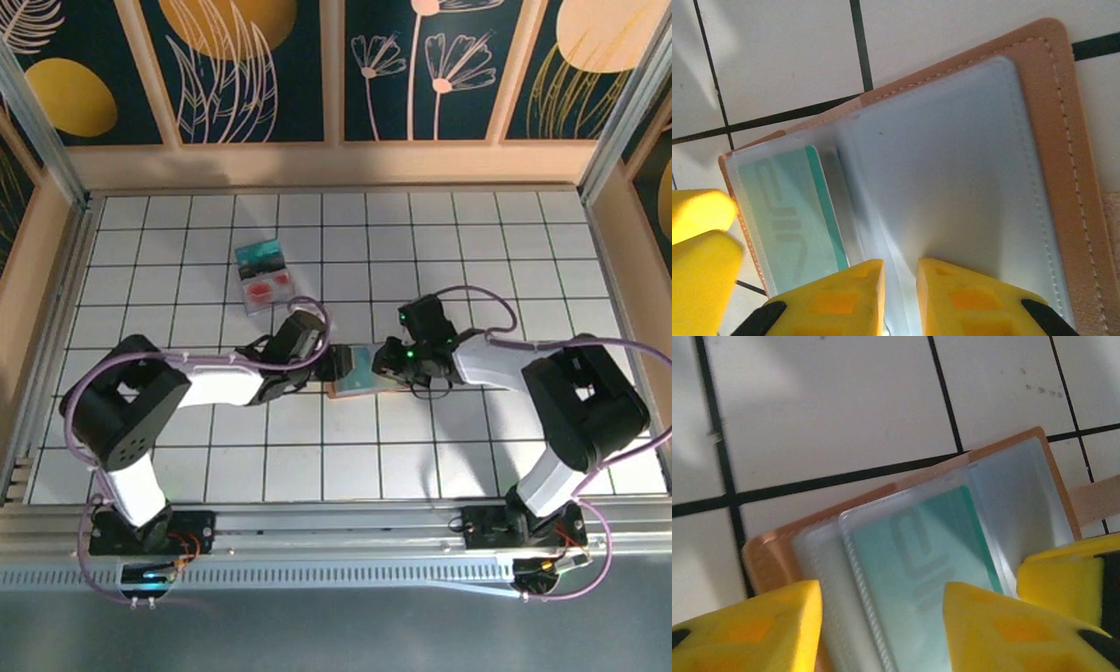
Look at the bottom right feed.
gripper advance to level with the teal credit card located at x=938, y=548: 2.8 cm
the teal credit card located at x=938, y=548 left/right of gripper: Right
